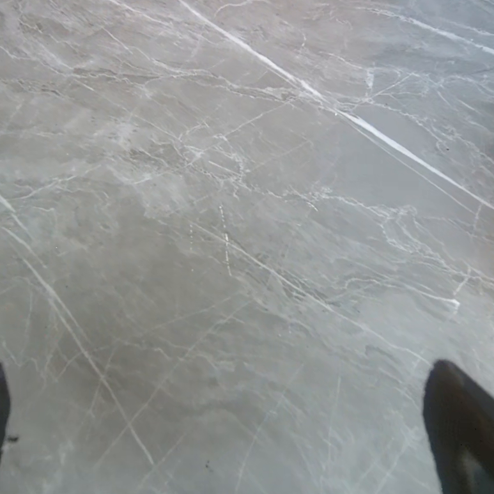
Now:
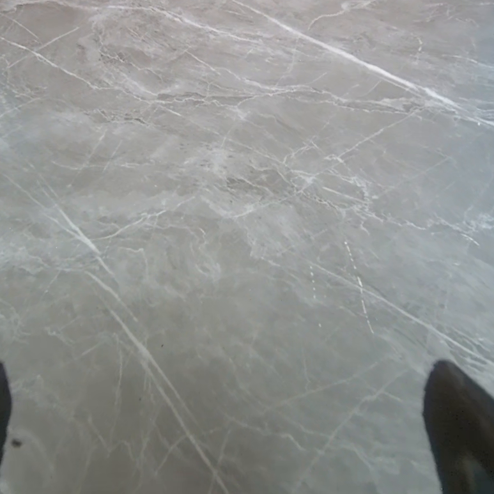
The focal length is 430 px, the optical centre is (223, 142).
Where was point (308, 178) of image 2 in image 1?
[197, 153]
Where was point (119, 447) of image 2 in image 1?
[27, 362]
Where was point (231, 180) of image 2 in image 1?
[134, 152]
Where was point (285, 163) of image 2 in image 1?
[180, 139]
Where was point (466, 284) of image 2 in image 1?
[303, 240]
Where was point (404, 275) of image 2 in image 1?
[260, 233]
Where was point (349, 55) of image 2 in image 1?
[246, 45]
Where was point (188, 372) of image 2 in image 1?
[86, 306]
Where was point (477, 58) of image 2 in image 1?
[346, 57]
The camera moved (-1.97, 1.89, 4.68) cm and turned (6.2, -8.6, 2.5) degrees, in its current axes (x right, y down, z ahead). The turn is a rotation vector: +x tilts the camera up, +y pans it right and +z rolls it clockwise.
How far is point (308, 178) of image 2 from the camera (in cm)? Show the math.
Match in image 1: (197, 153)
Lens distortion: small
Without the rotation = (197, 153) rotated by (-6.2, 8.6, -2.5) degrees = (263, 200)
Parallax in x = 263 − 308 = -45 px
Pixels from centre = 263 − 223 = 40 px
Depth = (focal length × move right − pixels from centre × move ahead) ÷ parallax = (430 × (-1.97) − 40 × 4.68) ÷ (-45) = (-847.1 − 187.2) ÷ (-45) = -1034.3 ÷ (-45) = 23.0 cm
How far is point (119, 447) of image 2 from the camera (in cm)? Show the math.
Match in image 1: (27, 362)
Lens distortion: small, but non-square pixels can throw off triangulation
Estimated depth ≈ 16.5 cm
